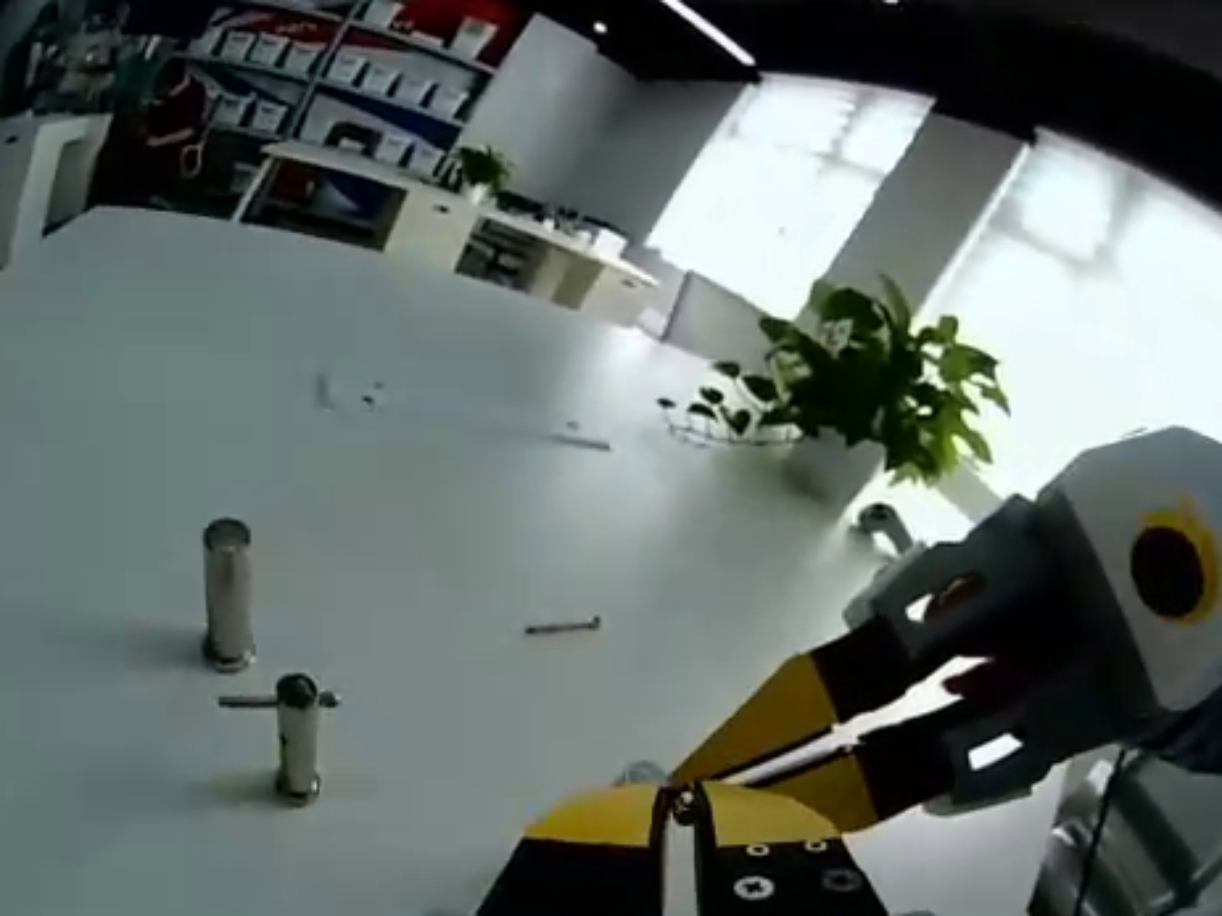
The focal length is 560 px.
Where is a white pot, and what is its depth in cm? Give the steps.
Pixel: (822, 463)
Edge pixels: (797, 443), (866, 481)
Size in the image = sqrt((866 - 797)^2 + (481 - 443)^2) = 79 px
Physical size: about 12.3 cm
Depth = focal length * physical size / size in the image = 560 * 12.3 / 79 = 87.2 cm
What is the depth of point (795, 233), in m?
3.194
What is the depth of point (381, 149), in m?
3.388
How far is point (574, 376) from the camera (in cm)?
71.8
